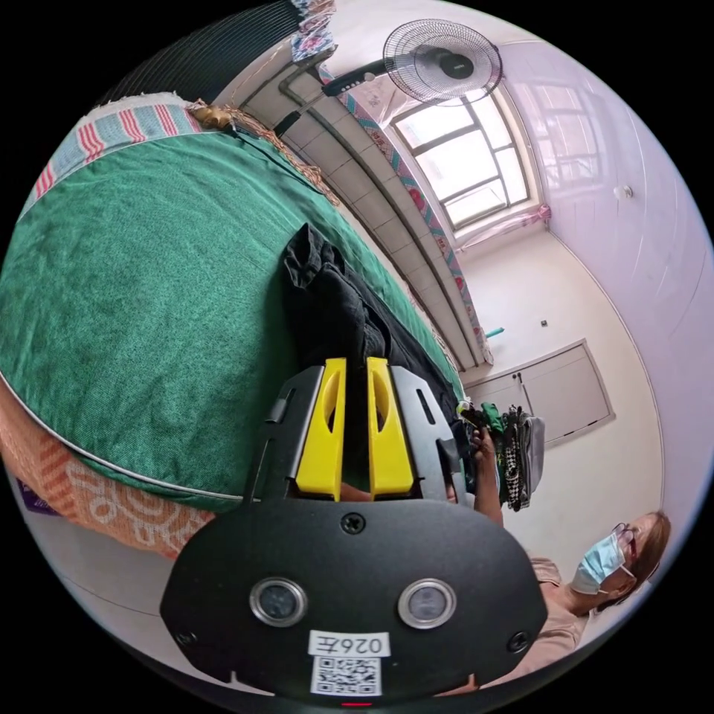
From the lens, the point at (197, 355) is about 22.2 cm away.
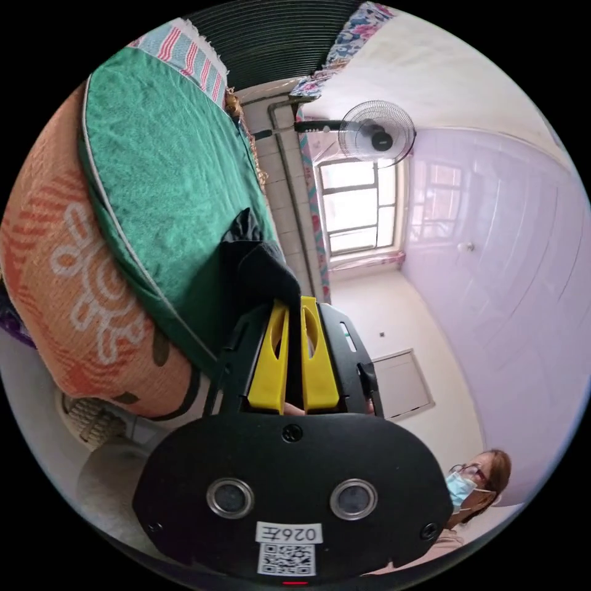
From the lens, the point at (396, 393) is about 341.1 cm away.
